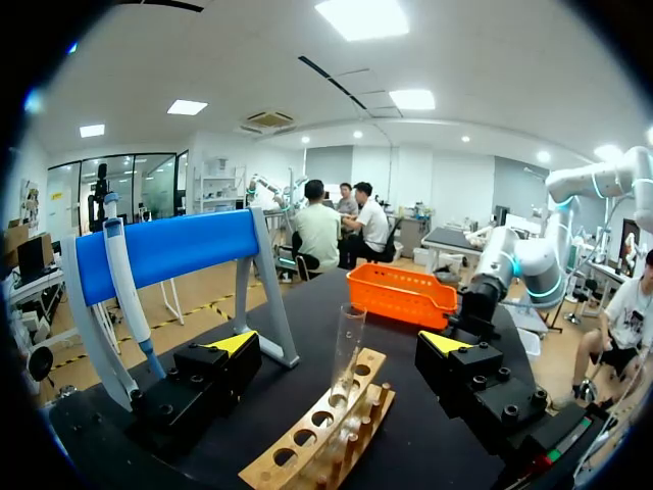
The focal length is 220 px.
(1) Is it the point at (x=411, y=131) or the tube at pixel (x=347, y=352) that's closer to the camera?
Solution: The tube at pixel (x=347, y=352).
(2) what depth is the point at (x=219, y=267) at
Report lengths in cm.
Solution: 287.5 cm.
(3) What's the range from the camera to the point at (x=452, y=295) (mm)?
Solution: 539 mm.
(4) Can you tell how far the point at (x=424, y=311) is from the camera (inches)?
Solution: 18.7 in.
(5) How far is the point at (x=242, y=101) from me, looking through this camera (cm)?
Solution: 255.1 cm.
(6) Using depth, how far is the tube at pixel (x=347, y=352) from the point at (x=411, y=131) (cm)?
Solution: 458.4 cm.
